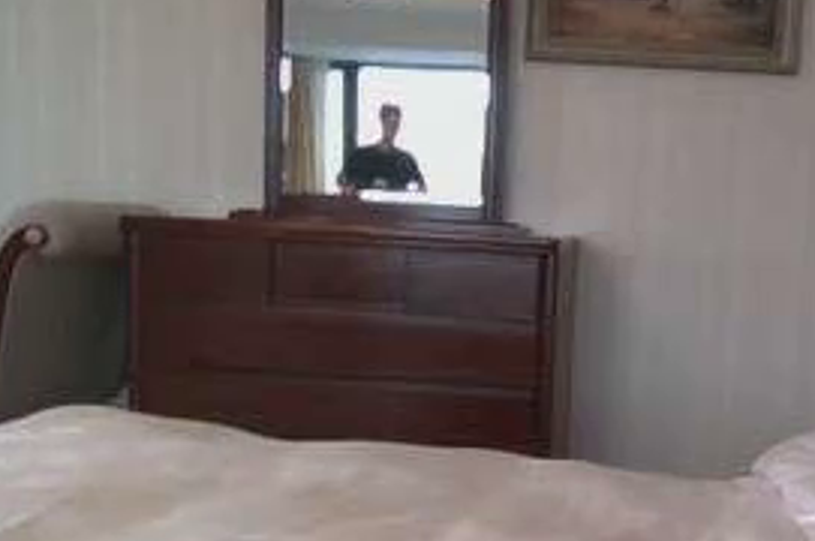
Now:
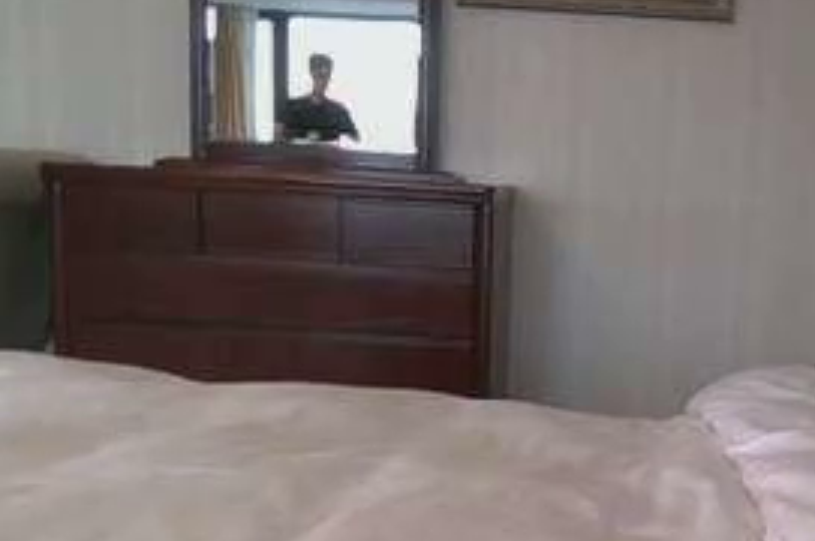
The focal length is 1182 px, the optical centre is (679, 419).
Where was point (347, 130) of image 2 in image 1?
[413, 179]
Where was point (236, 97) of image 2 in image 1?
[307, 148]
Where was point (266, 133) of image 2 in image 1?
[335, 183]
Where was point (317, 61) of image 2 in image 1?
[386, 111]
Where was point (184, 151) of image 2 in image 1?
[258, 204]
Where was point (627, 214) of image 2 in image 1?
[690, 265]
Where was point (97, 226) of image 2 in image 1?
[172, 277]
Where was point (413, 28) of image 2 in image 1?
[481, 78]
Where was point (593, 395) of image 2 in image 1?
[655, 445]
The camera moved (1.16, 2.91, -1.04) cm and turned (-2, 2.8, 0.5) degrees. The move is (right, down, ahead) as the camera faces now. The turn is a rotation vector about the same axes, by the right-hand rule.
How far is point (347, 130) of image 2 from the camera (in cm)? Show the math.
Match in image 1: (413, 179)
Lens distortion: small
Without the rotation = (413, 179) rotated by (2, -2.8, -0.5) degrees = (347, 135)
Parallax in y = 135 - 130 = 5 px, too small to triangulate
Depth ≈ 345.5 cm
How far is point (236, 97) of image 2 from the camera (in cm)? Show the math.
Match in image 1: (307, 148)
Lens distortion: small
Without the rotation = (307, 148) rotated by (2, -2.8, -0.5) degrees = (236, 103)
Parallax in y = 103 - 97 = 6 px, too small to triangulate
Depth ≈ 341.5 cm
